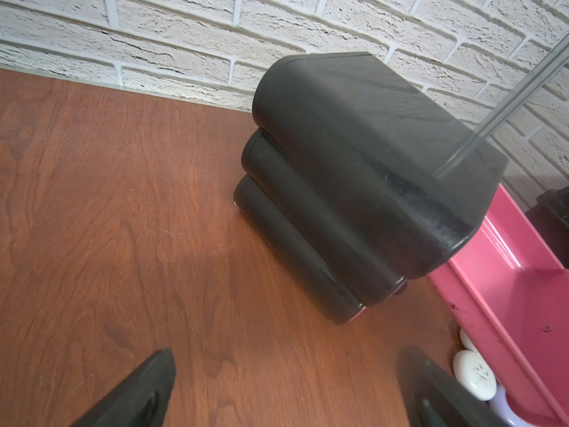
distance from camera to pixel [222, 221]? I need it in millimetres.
Somewhere near 315 mm.
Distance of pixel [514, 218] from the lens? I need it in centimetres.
That's 27.0 cm.
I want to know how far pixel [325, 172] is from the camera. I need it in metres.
Close to 0.189 m.
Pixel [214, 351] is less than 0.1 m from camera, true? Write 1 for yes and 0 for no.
0
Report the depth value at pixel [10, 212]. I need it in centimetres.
The depth is 24.7 cm.
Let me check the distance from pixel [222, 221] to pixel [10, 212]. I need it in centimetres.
It comes to 21.0 cm.
